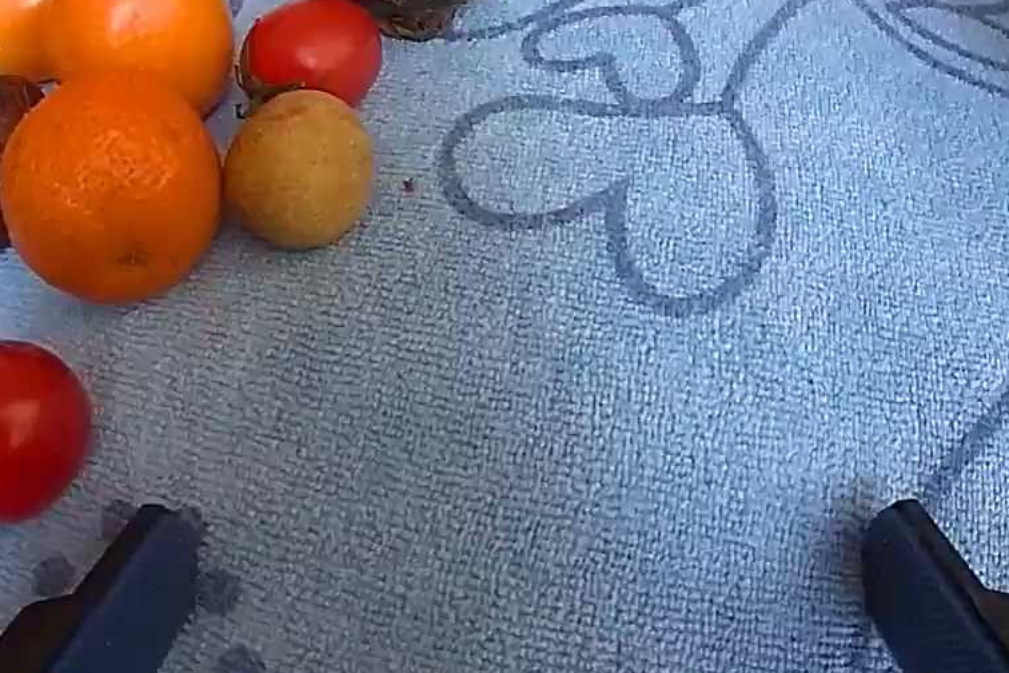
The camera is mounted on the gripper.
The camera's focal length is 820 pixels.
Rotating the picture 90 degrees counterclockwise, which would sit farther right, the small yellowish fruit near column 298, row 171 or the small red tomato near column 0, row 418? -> The small red tomato.
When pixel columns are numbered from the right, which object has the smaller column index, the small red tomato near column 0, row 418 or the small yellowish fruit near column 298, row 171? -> The small yellowish fruit.
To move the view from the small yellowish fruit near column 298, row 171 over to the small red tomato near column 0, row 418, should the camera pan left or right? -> Left.
